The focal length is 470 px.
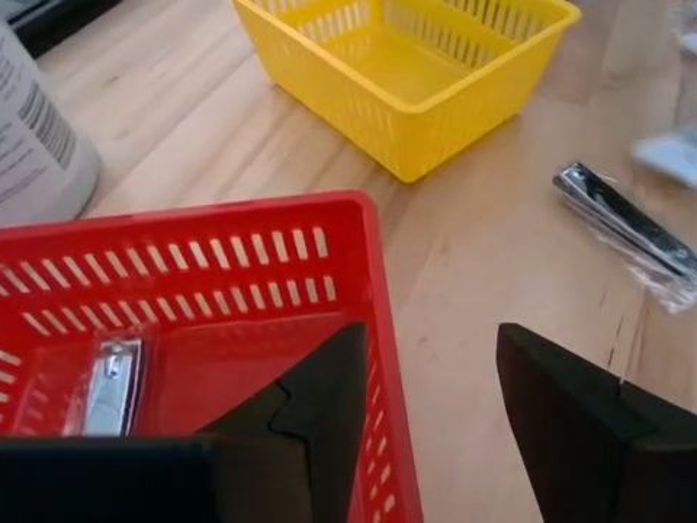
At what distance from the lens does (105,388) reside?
0.170 meters

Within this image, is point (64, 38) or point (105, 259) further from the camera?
point (64, 38)

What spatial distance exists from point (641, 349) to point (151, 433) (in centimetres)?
18.3

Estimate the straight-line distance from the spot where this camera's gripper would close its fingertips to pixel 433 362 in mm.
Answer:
73

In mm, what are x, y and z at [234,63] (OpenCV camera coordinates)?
(-71, -124, 303)

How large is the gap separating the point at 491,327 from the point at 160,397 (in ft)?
0.418

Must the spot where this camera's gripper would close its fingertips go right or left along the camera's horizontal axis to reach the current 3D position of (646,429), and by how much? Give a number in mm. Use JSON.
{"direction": "right", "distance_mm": 17}

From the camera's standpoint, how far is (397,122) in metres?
0.187

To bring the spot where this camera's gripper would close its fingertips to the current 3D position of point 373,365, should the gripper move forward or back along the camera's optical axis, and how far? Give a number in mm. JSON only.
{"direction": "forward", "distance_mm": 29}

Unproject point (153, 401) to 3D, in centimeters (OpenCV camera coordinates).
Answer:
(-7.0, 5.1, 17.6)

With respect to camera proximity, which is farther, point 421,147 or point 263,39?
point 263,39

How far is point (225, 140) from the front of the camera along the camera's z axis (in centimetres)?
26.1

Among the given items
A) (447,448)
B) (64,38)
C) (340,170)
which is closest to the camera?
(447,448)

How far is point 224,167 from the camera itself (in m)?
0.249

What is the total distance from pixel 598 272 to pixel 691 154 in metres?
0.076

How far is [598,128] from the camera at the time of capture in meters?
0.242

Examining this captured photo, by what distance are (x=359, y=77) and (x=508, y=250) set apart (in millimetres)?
97

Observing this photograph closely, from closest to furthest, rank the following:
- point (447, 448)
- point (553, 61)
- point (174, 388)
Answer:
point (447, 448) < point (174, 388) < point (553, 61)

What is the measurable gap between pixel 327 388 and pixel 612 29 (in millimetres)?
332

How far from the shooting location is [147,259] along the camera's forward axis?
6.51 inches

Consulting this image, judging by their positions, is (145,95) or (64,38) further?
(64,38)

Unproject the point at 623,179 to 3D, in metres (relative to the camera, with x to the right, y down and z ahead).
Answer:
(0.136, -0.041, 0.220)

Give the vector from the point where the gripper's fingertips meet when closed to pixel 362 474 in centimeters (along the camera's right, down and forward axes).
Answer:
(-1.6, 4.9, 4.4)

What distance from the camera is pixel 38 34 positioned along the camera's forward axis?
1.071 feet

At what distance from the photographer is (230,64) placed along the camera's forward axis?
0.302 meters

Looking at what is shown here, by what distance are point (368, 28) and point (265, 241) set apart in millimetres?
206

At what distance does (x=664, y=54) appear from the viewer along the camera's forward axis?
275 mm
